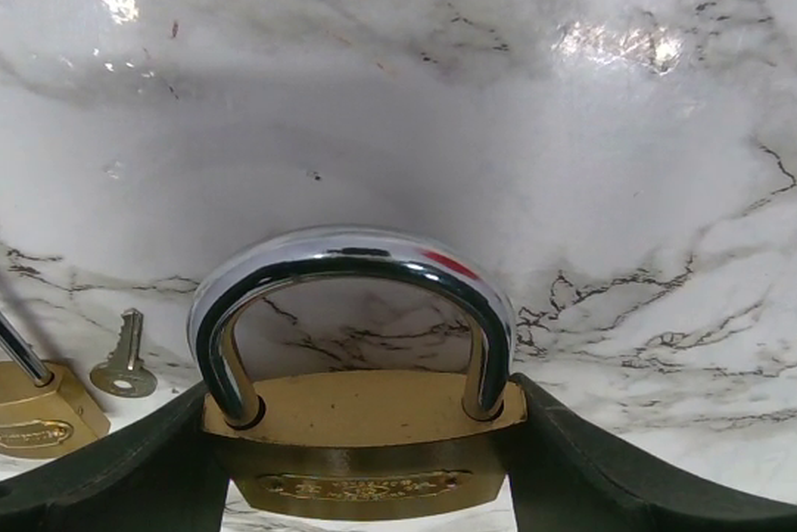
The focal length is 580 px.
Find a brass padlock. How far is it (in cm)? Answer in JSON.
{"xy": [343, 445], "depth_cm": 10.8}
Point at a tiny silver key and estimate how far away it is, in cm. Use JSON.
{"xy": [121, 376], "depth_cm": 14.6}
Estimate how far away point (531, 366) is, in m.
0.151
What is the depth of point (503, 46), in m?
0.090
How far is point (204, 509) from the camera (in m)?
0.113
